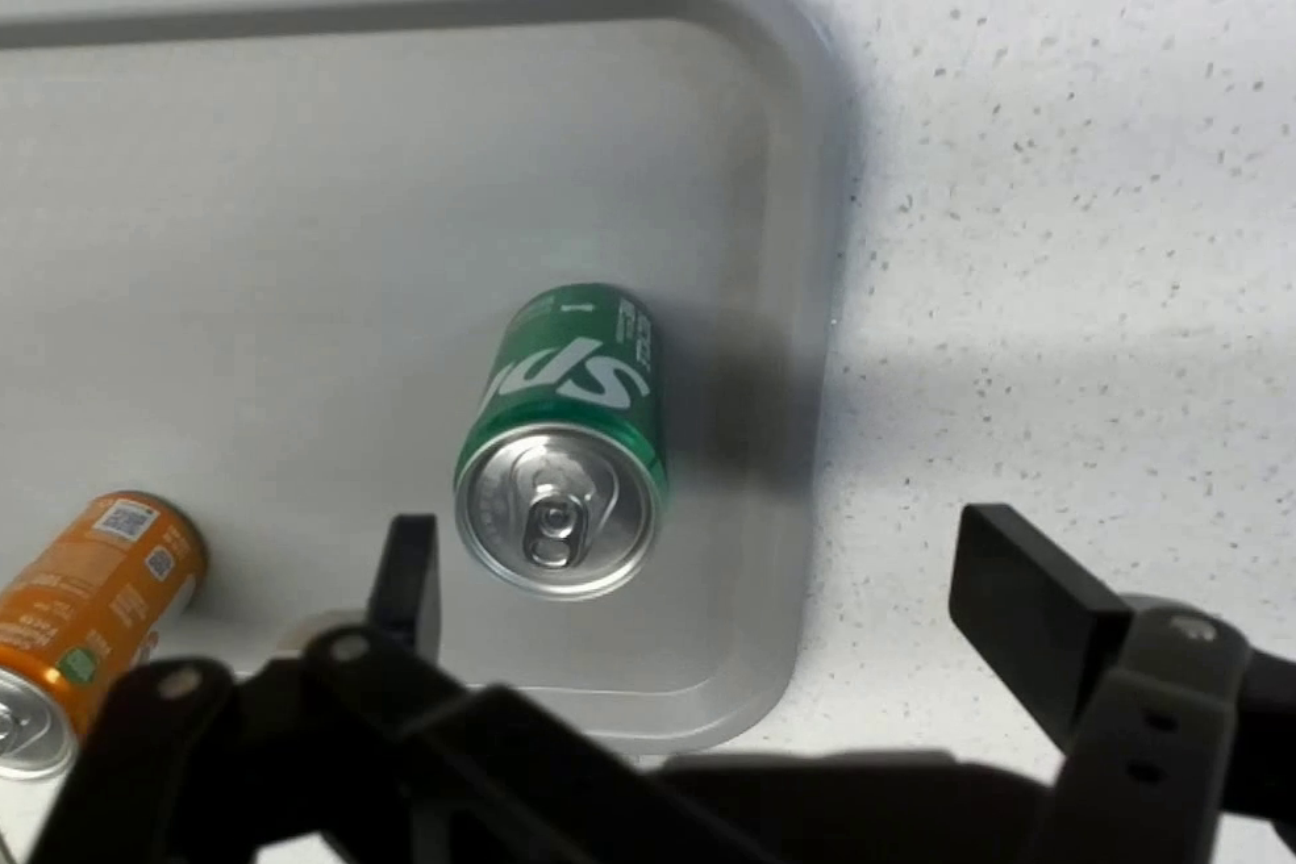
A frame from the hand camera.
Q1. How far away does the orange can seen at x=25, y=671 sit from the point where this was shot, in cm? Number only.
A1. 31.1

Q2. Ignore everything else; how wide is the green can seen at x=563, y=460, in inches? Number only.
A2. 1.9

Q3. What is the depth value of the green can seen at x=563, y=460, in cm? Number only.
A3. 22.6

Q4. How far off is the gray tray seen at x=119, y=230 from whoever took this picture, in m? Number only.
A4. 0.343

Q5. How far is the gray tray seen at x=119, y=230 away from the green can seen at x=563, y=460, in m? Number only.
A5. 0.208

